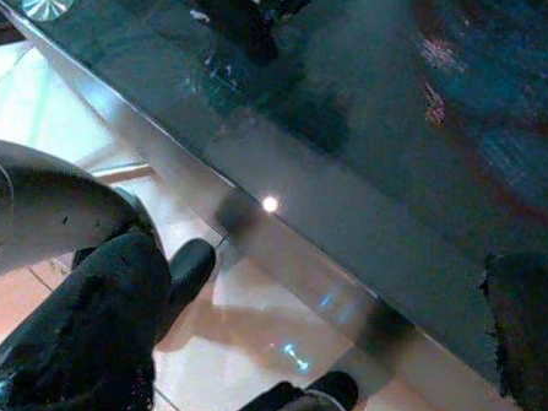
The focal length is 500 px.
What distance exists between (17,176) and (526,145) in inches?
11.52

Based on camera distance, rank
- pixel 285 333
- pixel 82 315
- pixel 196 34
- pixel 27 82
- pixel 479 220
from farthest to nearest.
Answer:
pixel 27 82, pixel 285 333, pixel 196 34, pixel 479 220, pixel 82 315

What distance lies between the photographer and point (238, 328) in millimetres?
720

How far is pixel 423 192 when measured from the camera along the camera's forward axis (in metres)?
0.206

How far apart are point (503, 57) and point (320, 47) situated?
0.274 ft

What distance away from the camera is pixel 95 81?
251mm

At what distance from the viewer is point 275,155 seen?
0.724ft

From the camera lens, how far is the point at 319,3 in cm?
24.2

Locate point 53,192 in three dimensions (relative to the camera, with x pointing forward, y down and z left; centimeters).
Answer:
(34.8, -0.9, 15.5)

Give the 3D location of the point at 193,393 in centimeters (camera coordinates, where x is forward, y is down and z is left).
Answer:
(69.5, 26.8, 11.6)

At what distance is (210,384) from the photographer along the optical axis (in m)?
0.694

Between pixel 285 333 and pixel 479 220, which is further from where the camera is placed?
pixel 285 333

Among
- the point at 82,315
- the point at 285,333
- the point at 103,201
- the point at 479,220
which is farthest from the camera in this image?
the point at 285,333

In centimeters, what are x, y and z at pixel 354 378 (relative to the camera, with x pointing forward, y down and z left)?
(67.2, 24.1, -11.2)

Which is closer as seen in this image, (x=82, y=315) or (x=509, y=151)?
(x=82, y=315)

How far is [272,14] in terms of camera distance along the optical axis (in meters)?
0.229

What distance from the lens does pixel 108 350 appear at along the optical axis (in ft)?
0.240

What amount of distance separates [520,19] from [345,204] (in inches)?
4.81

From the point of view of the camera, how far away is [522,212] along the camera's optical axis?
0.198m

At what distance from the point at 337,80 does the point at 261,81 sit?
0.036 m

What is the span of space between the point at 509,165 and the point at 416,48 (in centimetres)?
6.9

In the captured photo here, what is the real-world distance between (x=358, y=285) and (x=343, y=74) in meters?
0.098

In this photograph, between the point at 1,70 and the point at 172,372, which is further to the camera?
the point at 1,70
